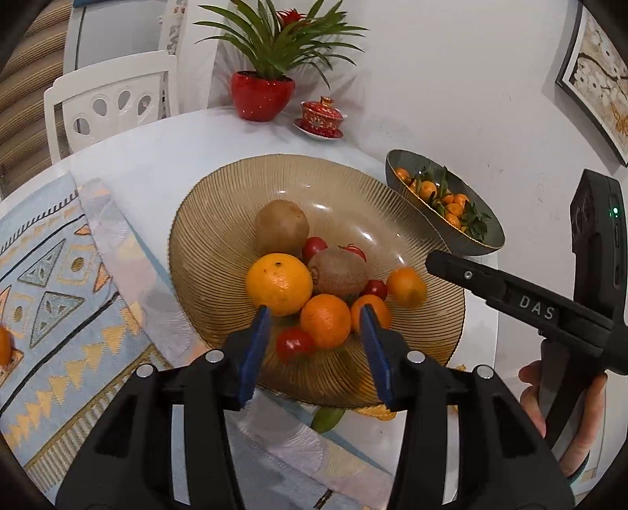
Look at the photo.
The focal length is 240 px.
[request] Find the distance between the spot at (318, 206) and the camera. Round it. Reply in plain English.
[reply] The spot at (318, 206) is at a depth of 30 cm.
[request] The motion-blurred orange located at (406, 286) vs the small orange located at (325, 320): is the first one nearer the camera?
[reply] no
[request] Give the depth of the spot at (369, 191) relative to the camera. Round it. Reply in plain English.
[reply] The camera is separated from the spot at (369, 191) by 30 cm.
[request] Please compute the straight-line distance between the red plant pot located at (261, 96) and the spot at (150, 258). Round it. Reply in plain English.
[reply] Measured in 3D, the distance from the red plant pot located at (261, 96) to the spot at (150, 258) is 43 cm.
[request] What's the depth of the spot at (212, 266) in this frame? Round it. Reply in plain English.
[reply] The z-distance from the camera to the spot at (212, 266) is 20 cm.
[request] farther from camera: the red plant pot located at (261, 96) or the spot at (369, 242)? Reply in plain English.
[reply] Between the red plant pot located at (261, 96) and the spot at (369, 242), the one lying at greater depth is the red plant pot located at (261, 96).
